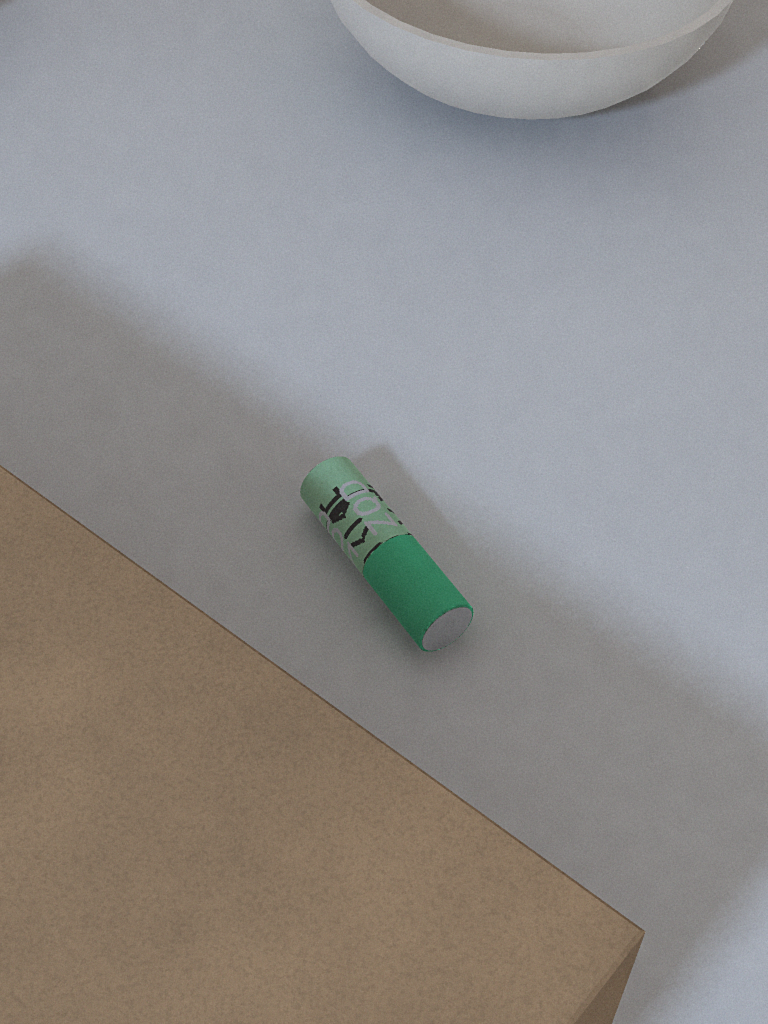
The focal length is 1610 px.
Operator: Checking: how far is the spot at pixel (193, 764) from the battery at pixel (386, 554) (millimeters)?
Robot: around 101mm
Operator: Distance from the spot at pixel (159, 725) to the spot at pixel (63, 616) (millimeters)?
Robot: around 28mm
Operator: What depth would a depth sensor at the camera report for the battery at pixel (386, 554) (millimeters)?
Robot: around 351mm
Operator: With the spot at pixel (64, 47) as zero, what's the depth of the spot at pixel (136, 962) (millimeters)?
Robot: around -254mm
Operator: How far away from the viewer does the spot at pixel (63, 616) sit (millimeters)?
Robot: around 278mm
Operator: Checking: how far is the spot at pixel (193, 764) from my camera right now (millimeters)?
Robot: around 260mm
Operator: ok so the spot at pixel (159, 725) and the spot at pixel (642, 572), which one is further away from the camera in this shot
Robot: the spot at pixel (642, 572)
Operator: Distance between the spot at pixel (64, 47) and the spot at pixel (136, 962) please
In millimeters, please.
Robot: around 334mm
